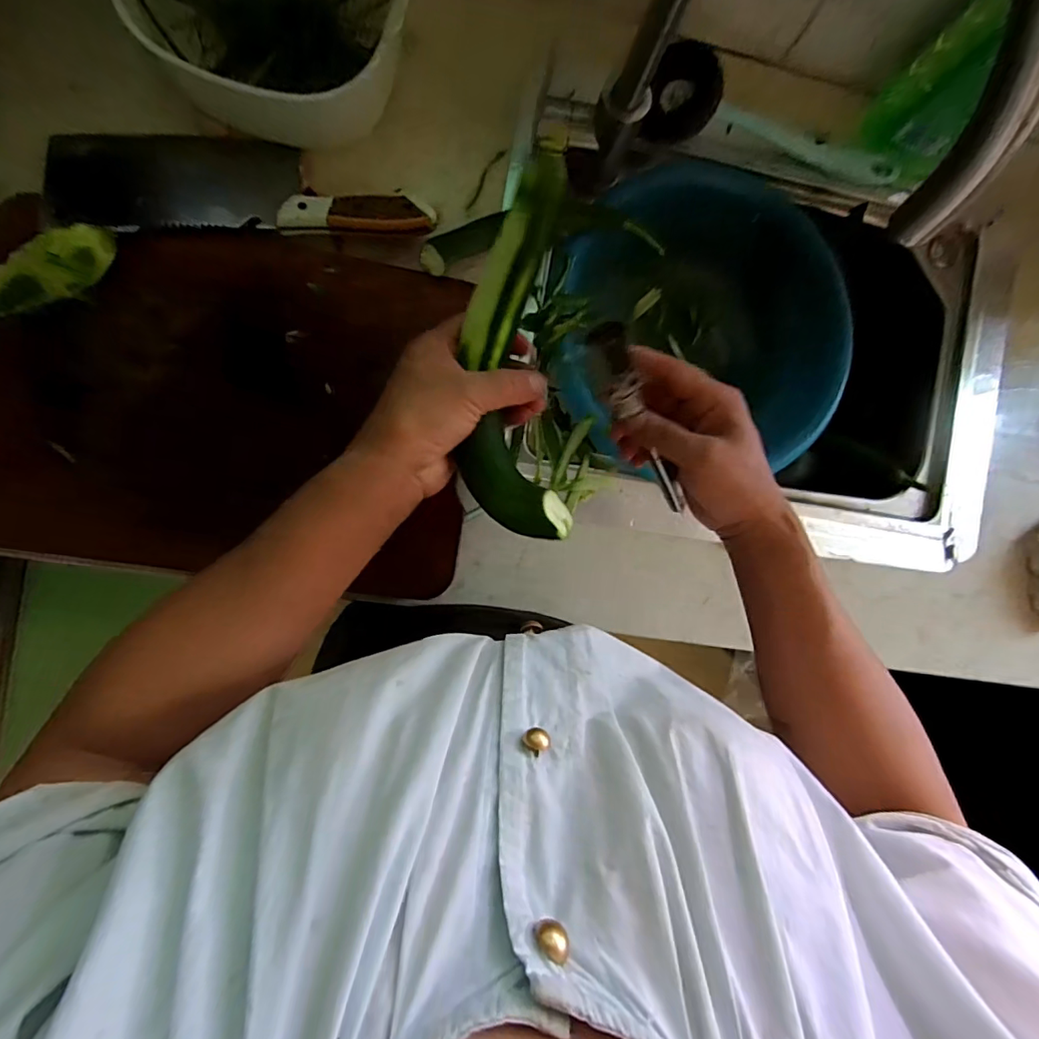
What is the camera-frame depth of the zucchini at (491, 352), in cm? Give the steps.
Opposite edges: (534, 154), (539, 540)
Real span across the view ≈ 21.2 cm
Span in the image = √((539 − 534)² + (540 − 154)²) = 386 px
Focal length ≈ 510 px
Depth = focal length × real span ÷ span in the image = 510 × 21.2 ÷ 386 = 28.0 cm
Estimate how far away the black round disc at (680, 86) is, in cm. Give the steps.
Opposite edges: (696, 40), (671, 145)
Real span across the view ≈ 9.8 cm
Span in the image = √((696 − 671)² + (145 − 40)²) = 108 px
Depth = focal length × real span ÷ span in the image = 510 × 9.8 ÷ 108 = 46.3 cm
